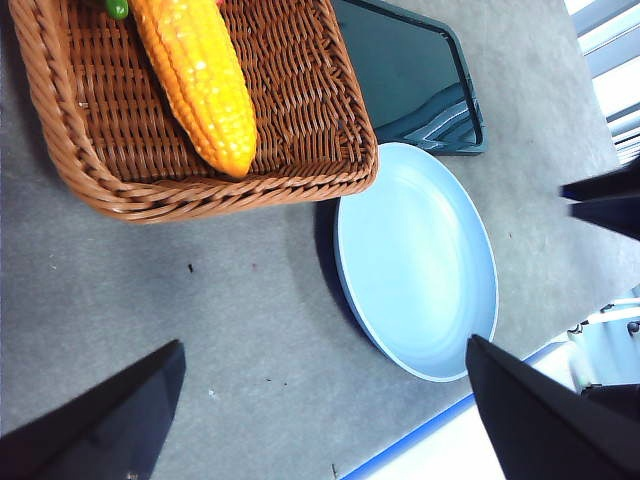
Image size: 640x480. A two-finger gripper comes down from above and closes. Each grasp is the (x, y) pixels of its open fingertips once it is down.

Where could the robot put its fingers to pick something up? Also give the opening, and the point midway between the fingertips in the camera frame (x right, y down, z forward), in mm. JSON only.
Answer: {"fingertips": [[386, 400], [405, 325]], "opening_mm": 63, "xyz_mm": [53, 93, 352]}

